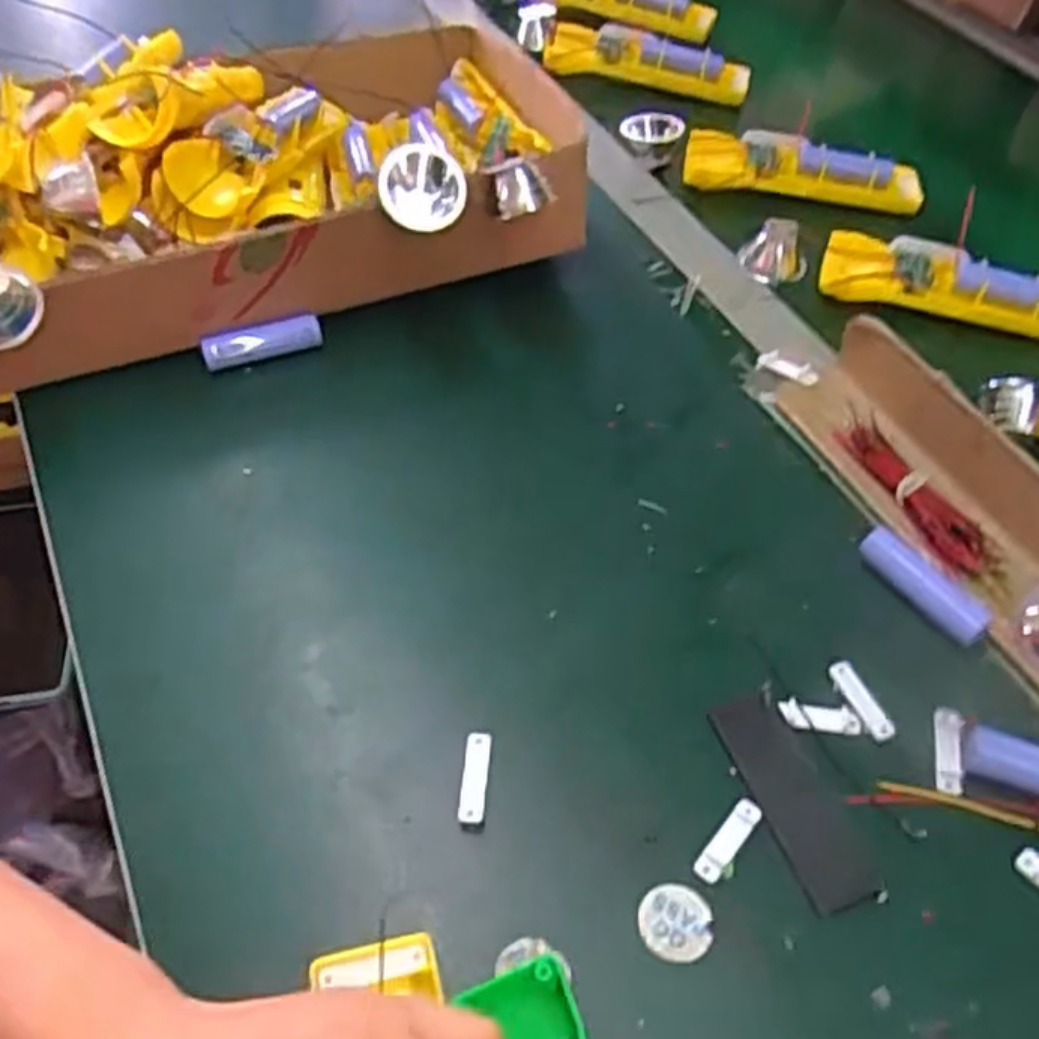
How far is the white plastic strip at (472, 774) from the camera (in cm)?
38.9
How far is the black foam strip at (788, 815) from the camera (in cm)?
39.1
